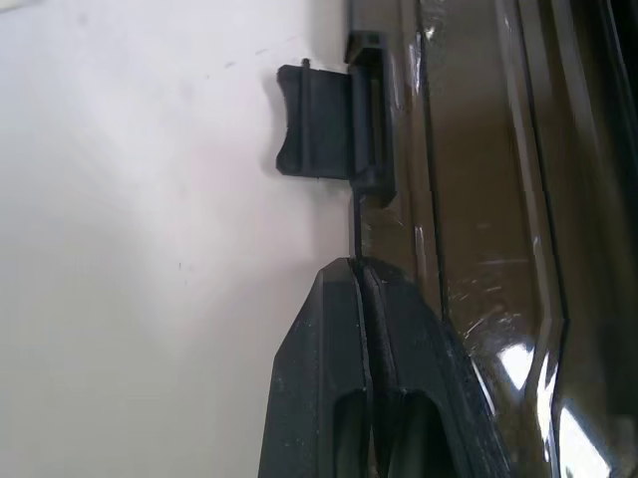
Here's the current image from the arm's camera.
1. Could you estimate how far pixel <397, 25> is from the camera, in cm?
11.9 cm
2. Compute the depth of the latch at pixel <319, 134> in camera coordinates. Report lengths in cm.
10.8 cm
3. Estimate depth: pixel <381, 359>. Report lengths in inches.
2.5 in
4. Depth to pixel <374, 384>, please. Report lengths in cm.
6.3 cm
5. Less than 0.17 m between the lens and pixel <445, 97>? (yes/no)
Yes
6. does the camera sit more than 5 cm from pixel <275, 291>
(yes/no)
Yes
